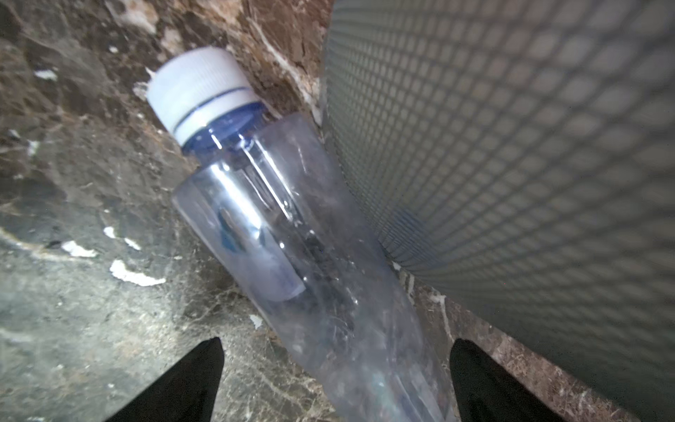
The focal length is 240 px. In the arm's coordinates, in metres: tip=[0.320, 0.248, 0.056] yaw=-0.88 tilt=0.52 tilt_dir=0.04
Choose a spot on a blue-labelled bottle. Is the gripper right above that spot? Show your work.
Blue-labelled bottle: pixel (303, 258)
Going straight down, the gripper lands at: (332, 353)
Offset right in the picture ~ -0.014 m
Offset up in the picture ~ 0.038 m
Picture right, in the arm's axes = (cos(yaw), sin(yaw)) = (cos(-0.88), sin(-0.88)) = (0.637, -0.771)
Picture up, in the arm's axes = (-sin(yaw), cos(yaw)) = (0.771, 0.637)
Move = offset right * picture right + offset up * picture up = -0.014 * (0.637, -0.771) + 0.038 * (0.771, 0.637) = (0.020, 0.035) m
Goal = tip + move = (0.320, 0.248) + (0.020, 0.035) = (0.340, 0.283) m
Distance to move = sqrt(0.020**2 + 0.035**2) = 0.040 m
Lined up (within 0.02 m)? 0.040 >= 0.02, so no
